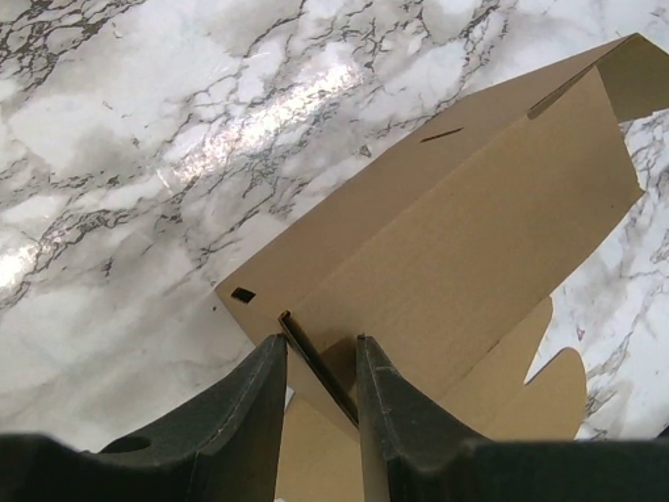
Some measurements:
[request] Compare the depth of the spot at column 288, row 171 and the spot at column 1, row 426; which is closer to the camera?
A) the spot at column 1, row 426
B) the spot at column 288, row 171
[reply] A
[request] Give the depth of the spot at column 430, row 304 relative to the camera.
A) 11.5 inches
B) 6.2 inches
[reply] B
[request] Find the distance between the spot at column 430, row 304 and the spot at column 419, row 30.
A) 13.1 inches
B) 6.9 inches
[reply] B
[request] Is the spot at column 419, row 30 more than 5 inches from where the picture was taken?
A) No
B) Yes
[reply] B
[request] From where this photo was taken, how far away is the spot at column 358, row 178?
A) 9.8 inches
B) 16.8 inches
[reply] A
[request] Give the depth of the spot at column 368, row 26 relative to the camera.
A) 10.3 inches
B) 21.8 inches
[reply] A
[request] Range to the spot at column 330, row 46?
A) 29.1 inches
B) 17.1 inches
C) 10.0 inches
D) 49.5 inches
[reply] C
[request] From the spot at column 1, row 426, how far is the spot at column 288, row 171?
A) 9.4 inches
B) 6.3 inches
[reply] B
